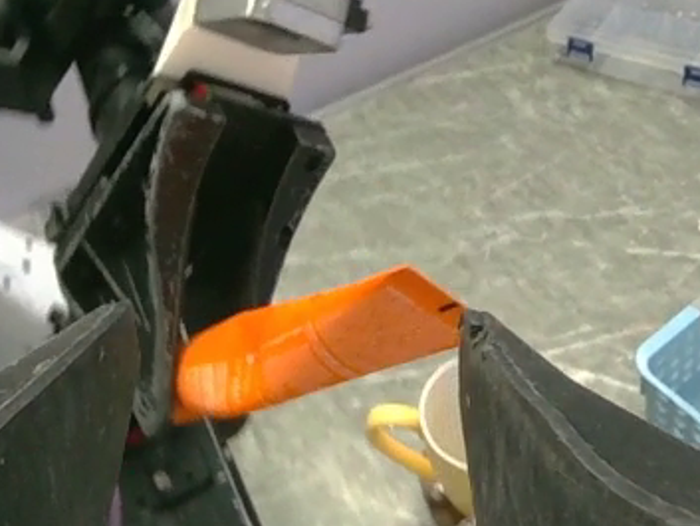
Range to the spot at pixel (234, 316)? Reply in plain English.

The z-distance from the camera to the spot at pixel (234, 316) is 31.6 cm.

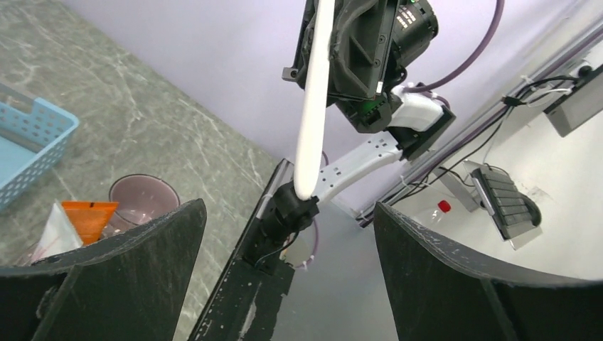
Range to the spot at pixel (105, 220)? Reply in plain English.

The z-distance from the camera to the spot at pixel (105, 220) is 31.2 cm.

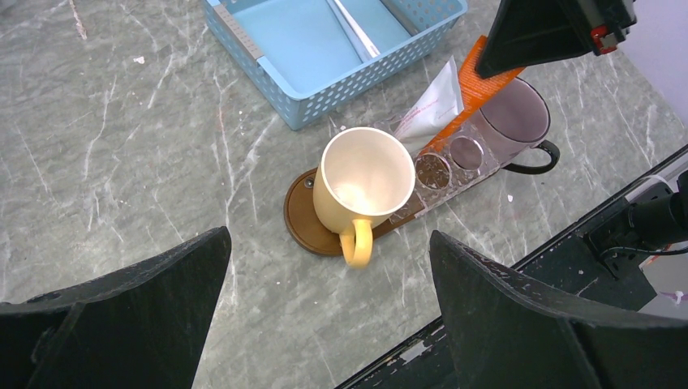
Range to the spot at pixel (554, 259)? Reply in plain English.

The z-distance from the camera to the spot at pixel (554, 259) is 45.2 cm.

